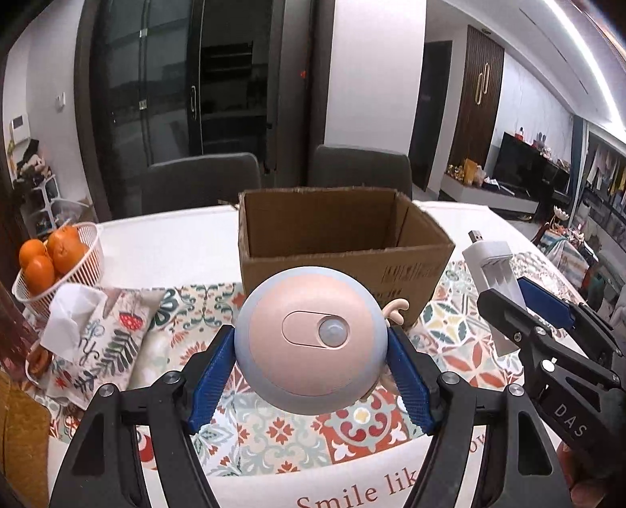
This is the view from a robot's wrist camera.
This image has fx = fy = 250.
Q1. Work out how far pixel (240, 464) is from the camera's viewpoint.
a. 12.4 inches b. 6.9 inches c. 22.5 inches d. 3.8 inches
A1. b. 6.9 inches

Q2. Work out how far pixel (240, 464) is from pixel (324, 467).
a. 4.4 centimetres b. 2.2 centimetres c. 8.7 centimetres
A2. c. 8.7 centimetres

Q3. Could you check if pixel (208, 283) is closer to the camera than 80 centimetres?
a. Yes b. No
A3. a. Yes

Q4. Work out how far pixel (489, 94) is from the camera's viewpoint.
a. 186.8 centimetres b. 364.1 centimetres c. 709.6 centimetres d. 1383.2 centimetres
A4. a. 186.8 centimetres

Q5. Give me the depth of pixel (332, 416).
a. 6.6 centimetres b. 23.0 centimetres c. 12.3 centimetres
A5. b. 23.0 centimetres

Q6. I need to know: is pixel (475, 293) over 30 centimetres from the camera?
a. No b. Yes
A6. b. Yes

